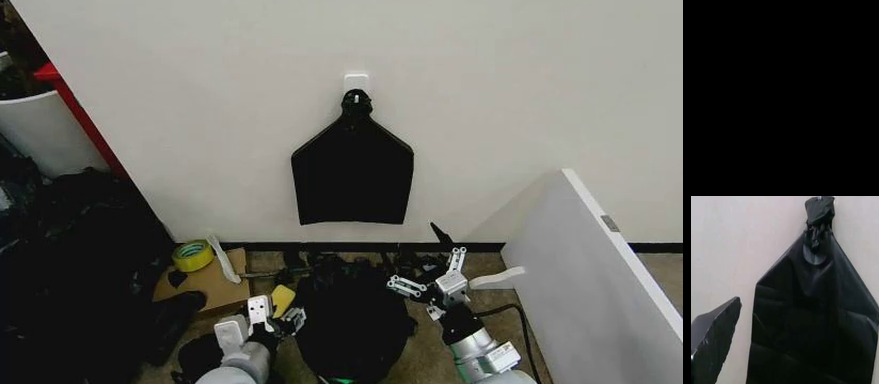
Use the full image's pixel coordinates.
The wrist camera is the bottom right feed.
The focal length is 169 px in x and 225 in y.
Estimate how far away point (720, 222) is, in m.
0.516
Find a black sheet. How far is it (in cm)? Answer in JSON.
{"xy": [813, 339], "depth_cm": 39.4}
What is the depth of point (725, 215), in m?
0.505
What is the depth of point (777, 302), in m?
0.429
